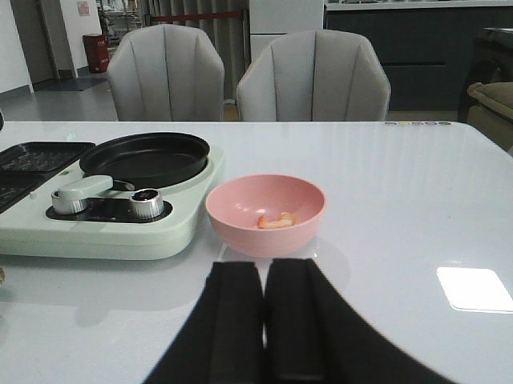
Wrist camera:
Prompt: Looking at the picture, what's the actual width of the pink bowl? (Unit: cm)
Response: approximately 11.3 cm

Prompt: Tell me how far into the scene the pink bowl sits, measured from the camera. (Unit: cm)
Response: approximately 48.3 cm

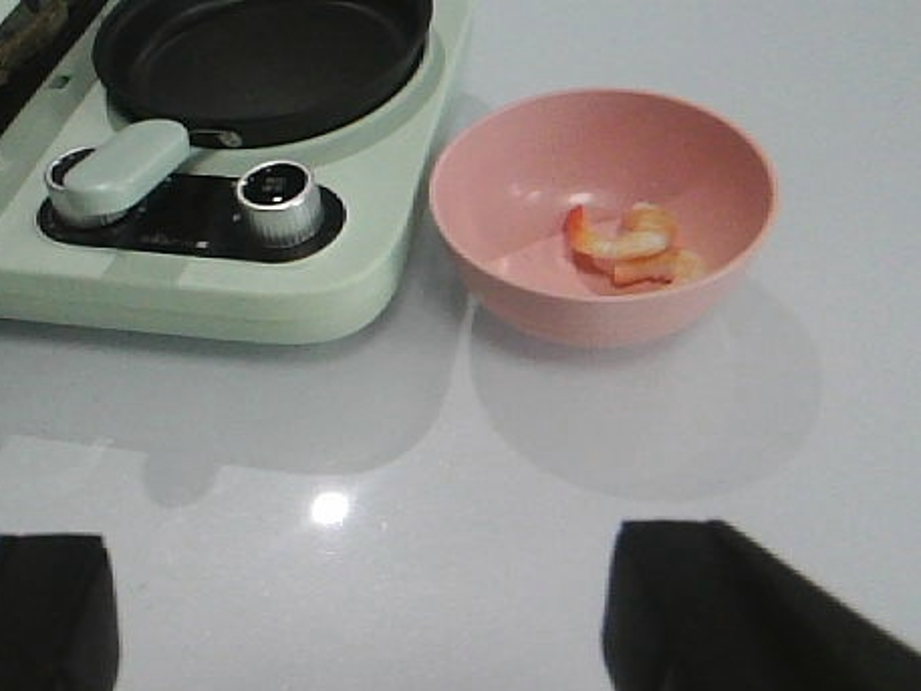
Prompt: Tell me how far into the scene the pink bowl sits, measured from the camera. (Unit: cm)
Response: approximately 35.0 cm

